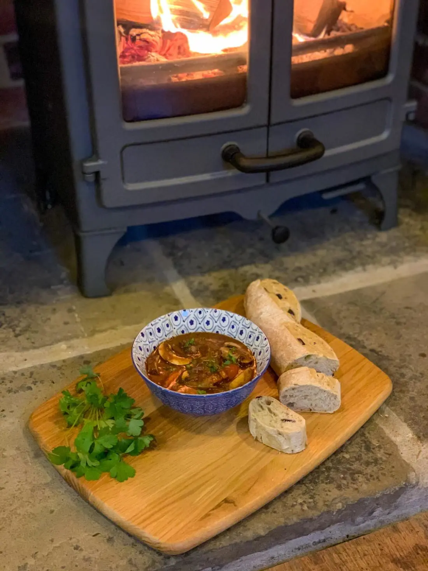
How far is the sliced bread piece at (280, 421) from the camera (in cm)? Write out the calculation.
Edges: (248, 409), (306, 441)
Physical size ≈ 9.4 cm
Size in pixels = √((306 − 248)² + (441 − 409)²) = 66 px
Focal length ≈ 650 px
Depth = focal length × physical size / size in pixels = 650 × 9.4 / 66 = 92.6 cm
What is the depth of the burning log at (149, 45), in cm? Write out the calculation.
Edges: (118, 46), (188, 43)
Physical size ≈ 12.6 cm
Size in pixels = √((188 − 118)² + (46 − 43)²) = 70 px
Depth = focal length × physical size / size in pixels = 650 × 12.6 / 70 = 117.0 cm
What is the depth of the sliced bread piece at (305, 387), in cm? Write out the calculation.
Edges: (277, 389), (340, 389)
Physical size ≈ 9.4 cm
Size in pixels = 340 − 277 = 63 px
Depth = focal length × physical size / size in pixels = 650 × 9.4 / 63 = 97.0 cm
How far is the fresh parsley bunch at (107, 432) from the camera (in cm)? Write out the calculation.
Edges: (61, 393), (152, 444)
Physical size ≈ 14.5 cm
Size in pixels = √((152 − 61)² + (444 − 393)²) = 104 px
Depth = focal length × physical size / size in pixels = 650 × 14.5 / 104 = 90.6 cm
